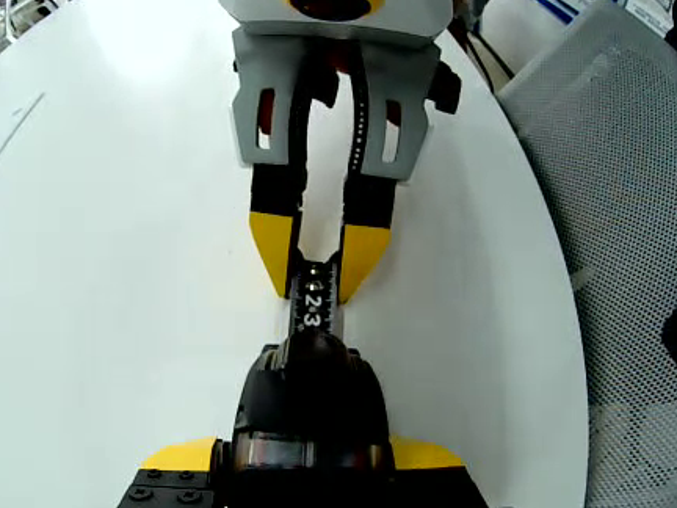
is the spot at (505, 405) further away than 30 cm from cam no
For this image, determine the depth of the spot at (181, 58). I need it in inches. about 12.3 in
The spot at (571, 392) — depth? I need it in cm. about 16.6 cm
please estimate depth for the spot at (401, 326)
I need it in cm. about 17.9 cm
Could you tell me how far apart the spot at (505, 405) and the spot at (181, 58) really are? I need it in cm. about 45.0 cm
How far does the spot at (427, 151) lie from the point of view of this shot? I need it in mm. about 252 mm
